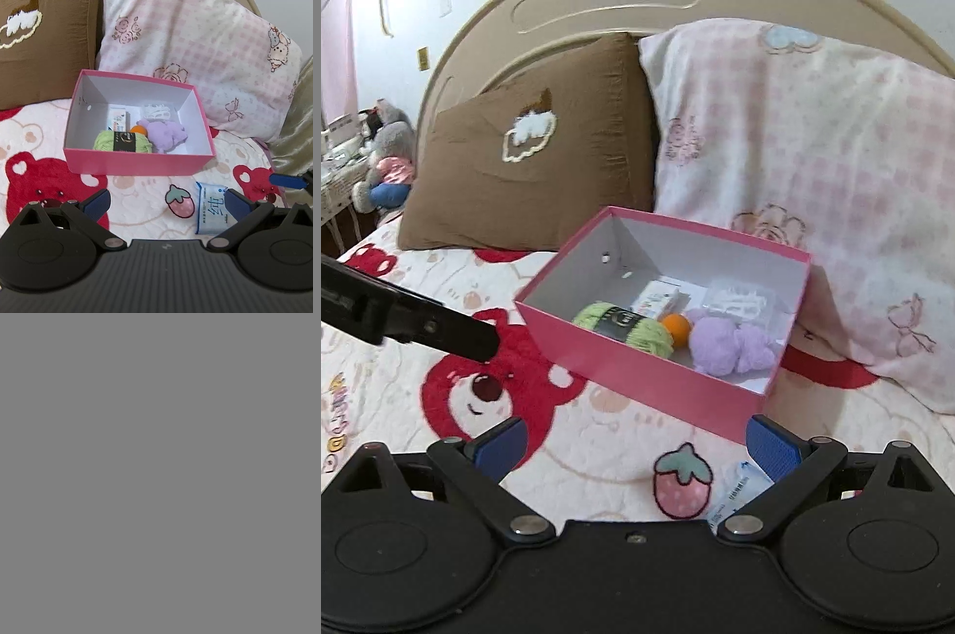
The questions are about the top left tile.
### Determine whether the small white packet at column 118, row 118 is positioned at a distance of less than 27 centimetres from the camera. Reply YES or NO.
NO

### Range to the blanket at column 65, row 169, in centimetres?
About 35.0 centimetres from the camera.

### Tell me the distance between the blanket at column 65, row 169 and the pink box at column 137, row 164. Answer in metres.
approx 0.161 metres

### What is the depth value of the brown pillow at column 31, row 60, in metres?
0.301 metres.

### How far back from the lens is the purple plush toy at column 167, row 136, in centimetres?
Roughly 42.6 centimetres.

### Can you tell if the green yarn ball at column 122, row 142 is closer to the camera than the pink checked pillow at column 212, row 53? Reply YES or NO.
YES

